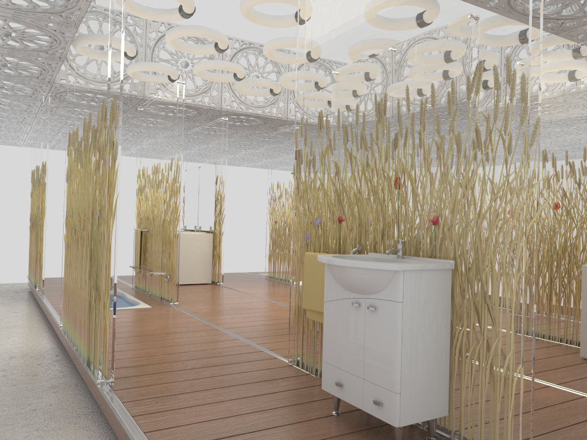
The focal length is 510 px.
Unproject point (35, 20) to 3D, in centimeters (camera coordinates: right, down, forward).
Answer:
(-238, -184, 469)

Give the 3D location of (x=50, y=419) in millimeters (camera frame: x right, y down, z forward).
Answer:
(-1382, 1131, 2887)

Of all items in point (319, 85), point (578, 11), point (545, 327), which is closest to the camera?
point (319, 85)

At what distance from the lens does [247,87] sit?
7.97 meters

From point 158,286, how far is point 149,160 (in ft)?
5.61

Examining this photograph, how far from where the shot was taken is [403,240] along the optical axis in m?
2.53

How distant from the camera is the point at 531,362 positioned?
2050 millimetres

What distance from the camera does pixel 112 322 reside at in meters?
2.98

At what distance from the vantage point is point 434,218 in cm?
242

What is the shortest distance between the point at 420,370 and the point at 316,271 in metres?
1.00

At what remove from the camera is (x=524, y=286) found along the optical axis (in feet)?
6.62

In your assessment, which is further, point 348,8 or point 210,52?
point 210,52

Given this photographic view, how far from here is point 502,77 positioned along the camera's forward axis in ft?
6.97

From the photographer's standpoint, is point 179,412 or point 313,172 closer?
point 179,412

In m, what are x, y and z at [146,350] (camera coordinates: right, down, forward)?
(-1.11, 0.98, 3.83)

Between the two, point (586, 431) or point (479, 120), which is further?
point (586, 431)

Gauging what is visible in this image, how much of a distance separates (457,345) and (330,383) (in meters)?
0.68

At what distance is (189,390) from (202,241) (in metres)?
5.10

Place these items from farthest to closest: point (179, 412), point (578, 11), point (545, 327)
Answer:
point (545, 327) → point (578, 11) → point (179, 412)

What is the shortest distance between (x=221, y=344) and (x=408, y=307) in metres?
2.27

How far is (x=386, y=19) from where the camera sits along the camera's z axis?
2765mm

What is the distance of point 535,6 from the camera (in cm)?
208

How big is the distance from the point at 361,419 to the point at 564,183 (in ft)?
10.1
